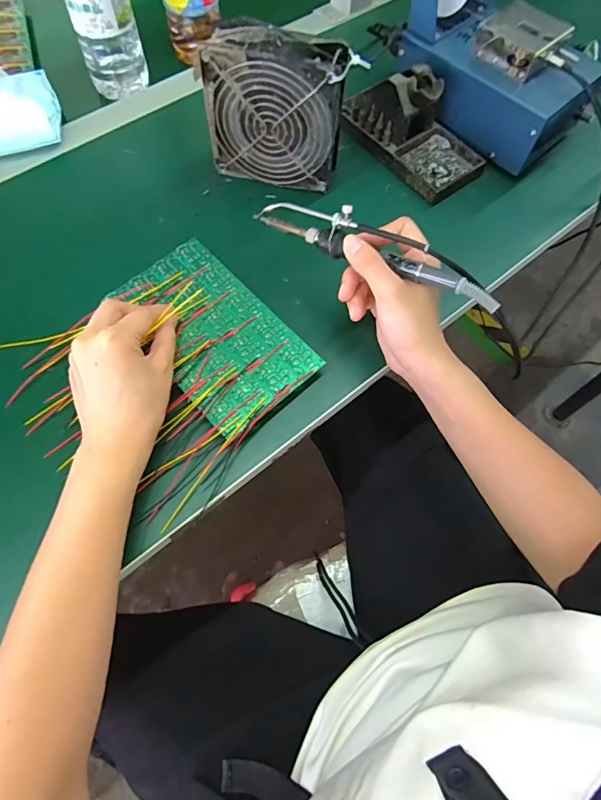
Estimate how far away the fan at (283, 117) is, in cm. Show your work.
Edge pixels: (195, 66), (342, 102)
Physical span across the view ≈ 14.0 cm
Apparent span = √((342 − 195)² + (102 − 66)²) = 151 px
Focal length ≈ 460 px
Distance = focal length × physical span / apparent span = 460 × 14.0 / 151 = 42.6 cm
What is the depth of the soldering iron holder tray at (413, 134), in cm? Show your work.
Edge pixels: (380, 81), (444, 199)
Physical span across the view ≈ 13.5 cm
Apparent span = √((444 − 380)² + (199 − 81)²) = 134 px
Distance = focal length × physical span / apparent span = 460 × 13.5 / 134 = 46.3 cm
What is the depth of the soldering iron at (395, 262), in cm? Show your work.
Edge pixels: (280, 202), (498, 311)
Physical span across the view ≈ 18.8 cm
Apparent span = √((498 − 280)² + (311 − 202)²) = 244 px
Distance = focal length × physical span / apparent span = 460 × 18.8 / 244 = 35.4 cm
